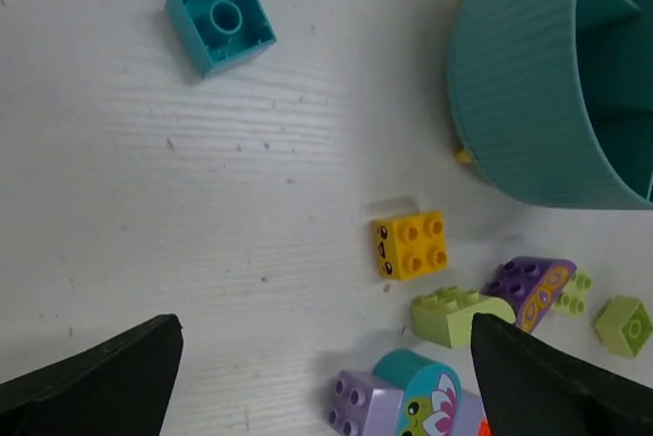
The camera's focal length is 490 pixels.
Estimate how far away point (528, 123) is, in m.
0.214
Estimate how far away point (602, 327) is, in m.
0.349
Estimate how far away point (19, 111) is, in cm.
18.3
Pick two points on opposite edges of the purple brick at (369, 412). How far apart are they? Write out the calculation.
Actual span: about 3.6 cm
Endpoints: (332, 404), (397, 419)
Apparent span = sqrt((397 - 332)^2 + (419 - 404)^2) = 67 px
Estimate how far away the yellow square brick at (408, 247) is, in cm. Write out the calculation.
Actual span: about 3.6 cm
Endpoints: (377, 252), (445, 242)
Apparent span = sqrt((445 - 377)^2 + (252 - 242)^2) = 69 px
Depth = focal length * actual span / apparent span = 490 * 3.6 / 69 = 25.6 cm
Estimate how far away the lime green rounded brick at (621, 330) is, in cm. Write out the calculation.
Actual span: about 4.1 cm
Endpoints: (609, 349), (641, 301)
Apparent span = sqrt((641 - 609)^2 + (349 - 301)^2) = 58 px
Depth = focal length * actual span / apparent span = 490 * 4.1 / 58 = 34.6 cm
